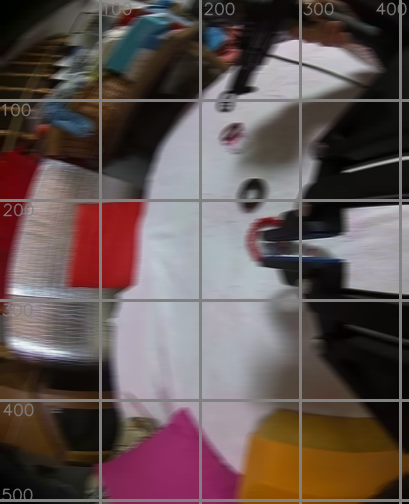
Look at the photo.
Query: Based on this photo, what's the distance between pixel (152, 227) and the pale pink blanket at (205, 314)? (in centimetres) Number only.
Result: 35.6
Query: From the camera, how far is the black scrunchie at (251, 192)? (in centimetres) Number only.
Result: 27.9
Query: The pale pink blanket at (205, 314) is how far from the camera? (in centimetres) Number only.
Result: 31.4
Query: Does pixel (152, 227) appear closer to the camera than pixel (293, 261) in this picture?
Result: No
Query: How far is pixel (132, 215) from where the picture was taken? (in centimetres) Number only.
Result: 76.1
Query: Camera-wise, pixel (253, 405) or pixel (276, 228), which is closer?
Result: pixel (276, 228)
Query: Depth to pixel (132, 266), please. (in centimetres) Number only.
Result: 68.9
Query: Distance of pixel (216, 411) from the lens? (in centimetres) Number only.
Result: 25.3
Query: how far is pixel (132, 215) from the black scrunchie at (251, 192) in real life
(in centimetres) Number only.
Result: 63.9
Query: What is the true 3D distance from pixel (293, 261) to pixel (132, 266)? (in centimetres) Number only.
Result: 70.3
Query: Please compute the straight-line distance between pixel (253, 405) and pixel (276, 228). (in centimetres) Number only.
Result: 24.9
